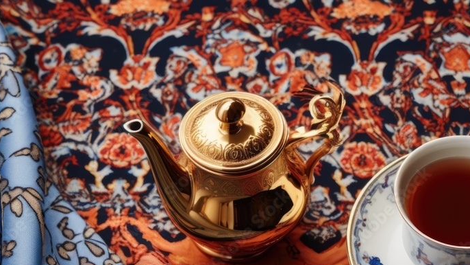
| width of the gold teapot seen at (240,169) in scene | 5 in |
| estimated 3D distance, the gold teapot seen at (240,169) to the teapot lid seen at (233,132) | 1 in |
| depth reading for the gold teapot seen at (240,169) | 20 in |
